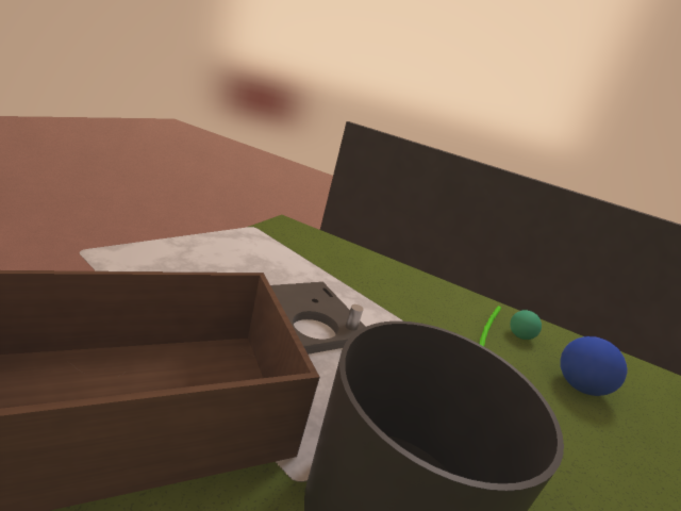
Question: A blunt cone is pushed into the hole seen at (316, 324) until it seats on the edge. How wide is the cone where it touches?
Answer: approx. 5 cm

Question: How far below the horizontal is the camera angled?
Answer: approx. 23 deg

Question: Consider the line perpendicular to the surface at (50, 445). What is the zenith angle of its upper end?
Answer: approx. 90 deg

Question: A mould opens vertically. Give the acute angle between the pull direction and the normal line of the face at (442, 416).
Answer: approx. 88 deg

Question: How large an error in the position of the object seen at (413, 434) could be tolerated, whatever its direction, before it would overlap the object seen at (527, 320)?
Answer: approx. 28 cm

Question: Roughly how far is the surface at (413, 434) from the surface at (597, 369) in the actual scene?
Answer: approx. 25 cm

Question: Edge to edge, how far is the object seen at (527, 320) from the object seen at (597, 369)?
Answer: approx. 5 cm

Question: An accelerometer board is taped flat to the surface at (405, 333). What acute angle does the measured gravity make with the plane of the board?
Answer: approx. 2 deg

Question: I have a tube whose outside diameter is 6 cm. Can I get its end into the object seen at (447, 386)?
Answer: yes

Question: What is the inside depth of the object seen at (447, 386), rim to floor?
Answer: approx. 11 cm

